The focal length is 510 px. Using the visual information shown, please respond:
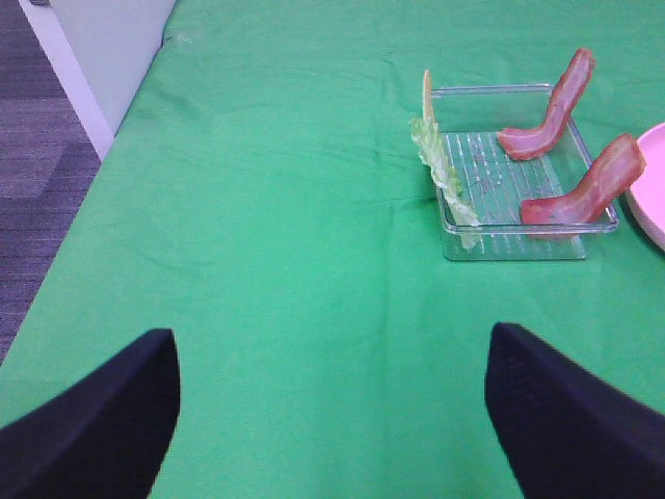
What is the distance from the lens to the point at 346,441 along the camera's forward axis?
348 mm

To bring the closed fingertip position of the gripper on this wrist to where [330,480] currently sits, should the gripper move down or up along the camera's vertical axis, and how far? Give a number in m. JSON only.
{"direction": "down", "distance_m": 0.132}

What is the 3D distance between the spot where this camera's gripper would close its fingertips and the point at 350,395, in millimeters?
264

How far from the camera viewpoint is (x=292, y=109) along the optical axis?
595 millimetres

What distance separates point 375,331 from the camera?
40.1 cm

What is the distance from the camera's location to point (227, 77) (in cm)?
64.3

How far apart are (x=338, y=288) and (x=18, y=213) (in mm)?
1468

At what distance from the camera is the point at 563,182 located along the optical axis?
496 millimetres

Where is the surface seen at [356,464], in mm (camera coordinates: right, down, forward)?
(17, 156, 339)

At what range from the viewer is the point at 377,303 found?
418 mm

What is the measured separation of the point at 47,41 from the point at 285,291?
0.339 m

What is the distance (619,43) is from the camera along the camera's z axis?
653 mm

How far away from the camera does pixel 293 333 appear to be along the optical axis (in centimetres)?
40.3

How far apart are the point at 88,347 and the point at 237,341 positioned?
0.116 m

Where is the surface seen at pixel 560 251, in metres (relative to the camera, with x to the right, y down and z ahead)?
(0.197, 0.021, 0.441)

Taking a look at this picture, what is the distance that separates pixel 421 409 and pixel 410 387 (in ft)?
0.055

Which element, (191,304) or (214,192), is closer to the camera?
(191,304)

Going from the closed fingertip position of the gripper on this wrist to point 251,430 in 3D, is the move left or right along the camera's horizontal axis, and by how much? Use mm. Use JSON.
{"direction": "left", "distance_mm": 54}

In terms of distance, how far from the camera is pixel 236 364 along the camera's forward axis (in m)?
0.388

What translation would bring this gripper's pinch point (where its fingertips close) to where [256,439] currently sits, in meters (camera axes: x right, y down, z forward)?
(-0.051, 0.113, 0.231)

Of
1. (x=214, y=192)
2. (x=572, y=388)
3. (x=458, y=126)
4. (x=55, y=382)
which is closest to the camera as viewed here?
(x=572, y=388)

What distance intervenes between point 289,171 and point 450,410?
27.9 centimetres

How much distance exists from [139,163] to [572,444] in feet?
1.734

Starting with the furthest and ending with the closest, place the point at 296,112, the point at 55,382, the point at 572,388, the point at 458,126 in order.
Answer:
the point at 296,112 → the point at 458,126 → the point at 55,382 → the point at 572,388

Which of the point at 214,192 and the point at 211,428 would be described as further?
the point at 214,192

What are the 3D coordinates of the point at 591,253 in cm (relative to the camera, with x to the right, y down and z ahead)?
(22.2, 2.2, 44.0)

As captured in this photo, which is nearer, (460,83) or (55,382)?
(55,382)
